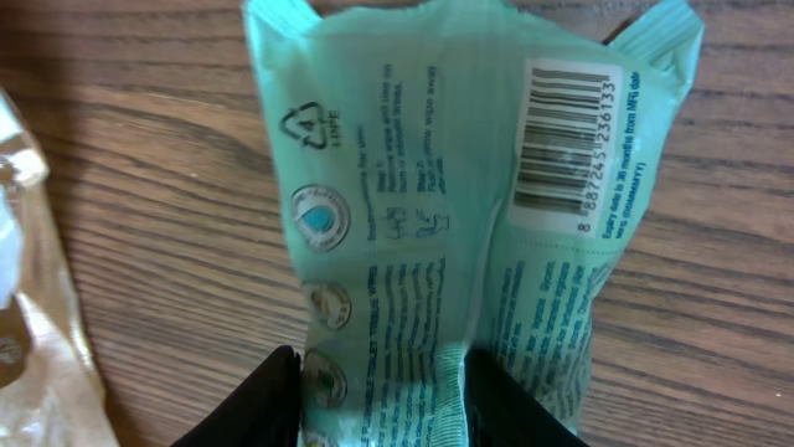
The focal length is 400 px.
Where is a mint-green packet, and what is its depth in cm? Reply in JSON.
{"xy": [467, 126], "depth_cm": 7.5}
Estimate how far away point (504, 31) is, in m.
0.074
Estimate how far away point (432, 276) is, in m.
0.082
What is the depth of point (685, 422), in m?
0.105
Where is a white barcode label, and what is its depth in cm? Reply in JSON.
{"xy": [568, 117], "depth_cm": 7.1}
